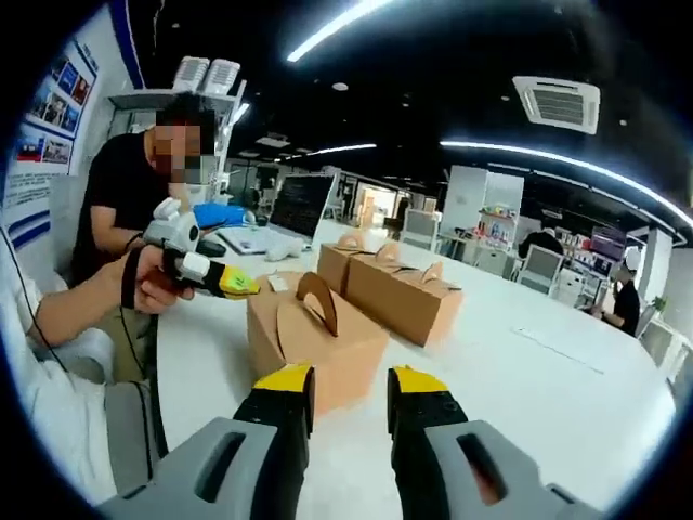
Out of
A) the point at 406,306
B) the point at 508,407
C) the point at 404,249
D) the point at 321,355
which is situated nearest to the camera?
the point at 321,355

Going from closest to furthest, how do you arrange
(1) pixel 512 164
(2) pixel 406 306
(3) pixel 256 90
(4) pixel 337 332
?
(4) pixel 337 332
(2) pixel 406 306
(3) pixel 256 90
(1) pixel 512 164

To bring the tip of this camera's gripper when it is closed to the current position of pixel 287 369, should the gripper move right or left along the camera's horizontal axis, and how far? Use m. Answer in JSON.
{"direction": "left", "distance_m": 0.042}

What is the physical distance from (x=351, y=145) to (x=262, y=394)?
218.76 inches

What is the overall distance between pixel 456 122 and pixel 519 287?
133.36 inches

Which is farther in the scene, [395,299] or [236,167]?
[236,167]

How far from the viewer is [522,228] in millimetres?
4371

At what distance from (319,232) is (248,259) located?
0.64 m

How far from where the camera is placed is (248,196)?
210.91 inches

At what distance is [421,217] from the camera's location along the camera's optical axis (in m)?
2.74

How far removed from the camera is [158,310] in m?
0.22

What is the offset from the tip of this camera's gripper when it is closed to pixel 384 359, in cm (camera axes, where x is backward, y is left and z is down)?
(-15.1, -3.4, 7.3)

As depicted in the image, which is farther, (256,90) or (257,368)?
(256,90)

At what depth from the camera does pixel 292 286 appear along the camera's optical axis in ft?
0.84

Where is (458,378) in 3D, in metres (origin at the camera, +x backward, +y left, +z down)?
(-0.250, -0.143, 0.156)

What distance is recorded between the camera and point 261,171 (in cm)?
535.4

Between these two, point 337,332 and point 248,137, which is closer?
point 337,332

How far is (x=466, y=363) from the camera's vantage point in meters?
0.28

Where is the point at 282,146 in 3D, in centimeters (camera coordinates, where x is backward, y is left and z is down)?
(-507.5, 173.7, -290.9)

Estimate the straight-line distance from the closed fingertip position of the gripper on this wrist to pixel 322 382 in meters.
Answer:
0.06

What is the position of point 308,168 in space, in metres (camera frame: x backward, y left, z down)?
(-5.469, 1.098, -2.401)

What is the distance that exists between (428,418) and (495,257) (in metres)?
3.22

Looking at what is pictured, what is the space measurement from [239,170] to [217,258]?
580.6cm

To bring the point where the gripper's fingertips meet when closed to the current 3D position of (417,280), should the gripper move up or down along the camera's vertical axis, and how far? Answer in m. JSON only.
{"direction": "up", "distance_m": 0.026}

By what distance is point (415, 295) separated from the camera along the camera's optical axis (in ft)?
1.06

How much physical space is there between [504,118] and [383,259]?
3533 millimetres

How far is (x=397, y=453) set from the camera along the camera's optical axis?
0.06 meters
